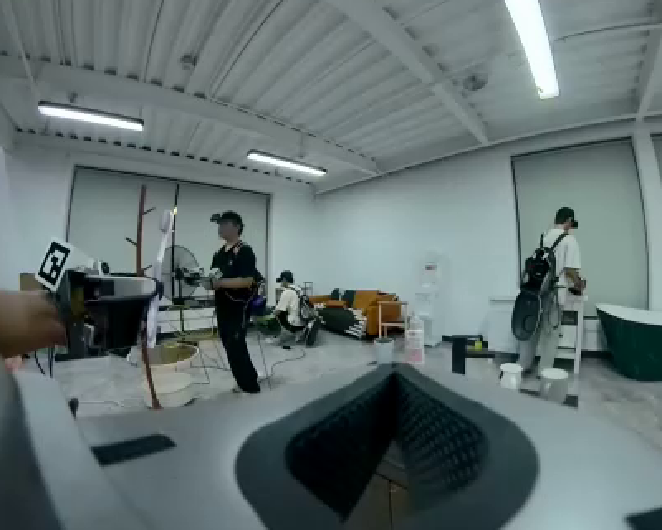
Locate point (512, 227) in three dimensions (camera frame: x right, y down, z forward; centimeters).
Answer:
(222.3, -44.3, 253.9)

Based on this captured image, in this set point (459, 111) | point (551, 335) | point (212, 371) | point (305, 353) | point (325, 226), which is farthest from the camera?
point (325, 226)

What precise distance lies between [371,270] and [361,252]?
0.405 m

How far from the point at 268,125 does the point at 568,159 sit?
3693 mm

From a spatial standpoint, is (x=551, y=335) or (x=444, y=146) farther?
(x=444, y=146)

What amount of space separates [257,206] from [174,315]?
243.9 centimetres

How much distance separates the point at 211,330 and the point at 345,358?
231.7 centimetres

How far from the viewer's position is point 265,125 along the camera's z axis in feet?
9.080

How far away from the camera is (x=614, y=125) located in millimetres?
1399

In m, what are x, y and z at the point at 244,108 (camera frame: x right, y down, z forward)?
(-1.048, -1.702, 2.534)

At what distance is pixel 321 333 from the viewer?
4.158m

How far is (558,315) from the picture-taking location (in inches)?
64.16

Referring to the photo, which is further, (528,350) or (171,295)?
(171,295)

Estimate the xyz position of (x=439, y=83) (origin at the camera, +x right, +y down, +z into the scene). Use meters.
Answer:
(0.811, -1.482, 1.591)

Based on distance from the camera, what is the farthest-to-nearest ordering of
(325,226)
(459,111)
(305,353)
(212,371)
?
1. (325,226)
2. (305,353)
3. (212,371)
4. (459,111)

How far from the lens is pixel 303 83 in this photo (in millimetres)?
2093

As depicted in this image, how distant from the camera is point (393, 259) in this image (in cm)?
395.2

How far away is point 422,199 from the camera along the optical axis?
351.3cm

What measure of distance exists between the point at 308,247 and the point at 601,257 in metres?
5.028

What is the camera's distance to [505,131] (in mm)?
2274

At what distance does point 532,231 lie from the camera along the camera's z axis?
2388mm

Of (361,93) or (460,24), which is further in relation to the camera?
(361,93)

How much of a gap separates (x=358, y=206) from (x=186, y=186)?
308.7 centimetres
